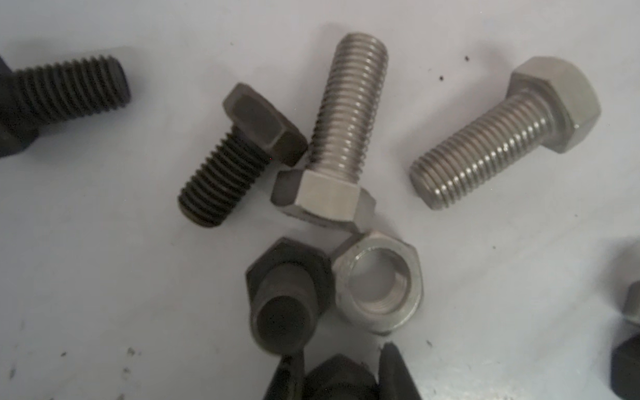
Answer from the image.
<question>Give the 3D distance separating point 213,25 and point 172,329.
A. 11.6 centimetres
B. 8.1 centimetres</question>
<answer>B</answer>
<question>At what distance from the camera does point 70,300 appear?
A. 5.5 centimetres
B. 10.0 centimetres</question>
<answer>B</answer>
<question>Give me the range from the camera to point 322,348.
A. 10.3 centimetres
B. 5.9 centimetres
C. 31.8 centimetres
D. 18.1 centimetres</question>
<answer>A</answer>
<question>How far away does point 590,95 sit from the point where this was shot?
A. 2.9 centimetres
B. 5.0 centimetres
C. 8.4 centimetres</question>
<answer>C</answer>
